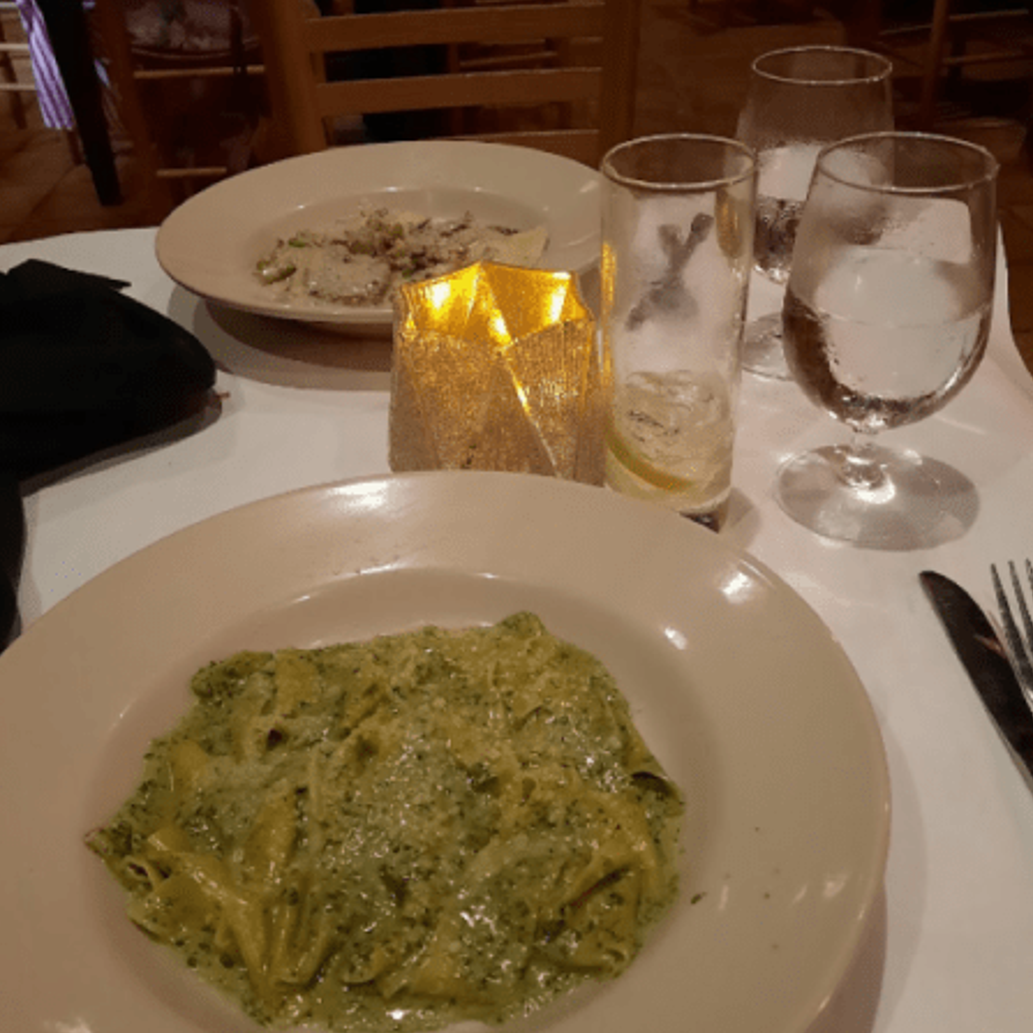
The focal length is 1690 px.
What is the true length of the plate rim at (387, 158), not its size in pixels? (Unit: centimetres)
24.5
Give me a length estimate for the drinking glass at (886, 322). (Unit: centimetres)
16.5
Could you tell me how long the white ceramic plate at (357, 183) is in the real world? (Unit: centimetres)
25.0
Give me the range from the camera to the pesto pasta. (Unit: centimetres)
57.0
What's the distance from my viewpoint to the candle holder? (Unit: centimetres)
70.7
